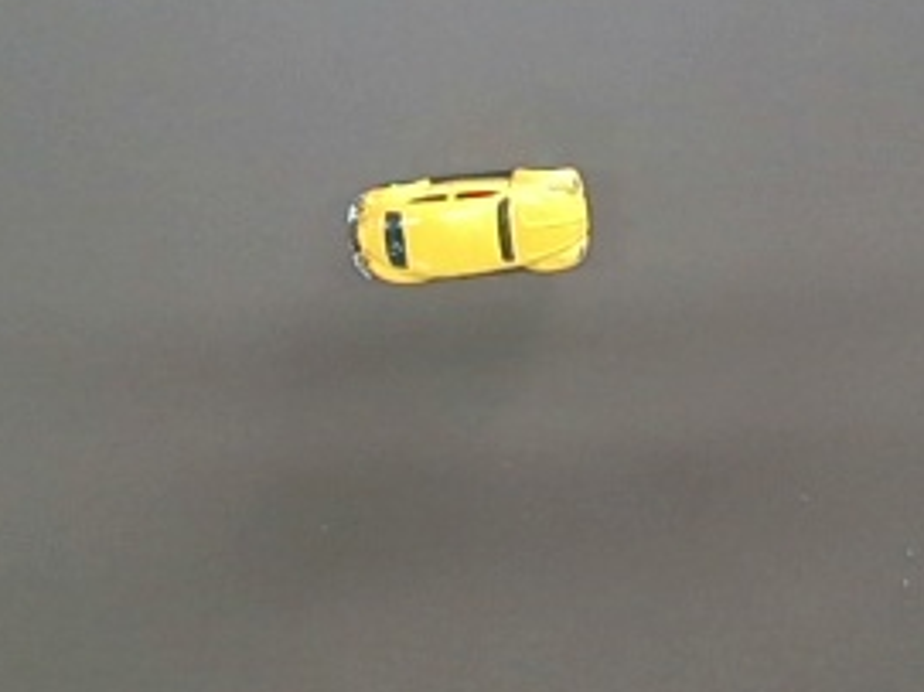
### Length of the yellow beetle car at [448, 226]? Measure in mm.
109 millimeters

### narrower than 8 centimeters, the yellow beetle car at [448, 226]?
yes

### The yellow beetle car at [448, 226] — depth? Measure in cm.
59 centimeters

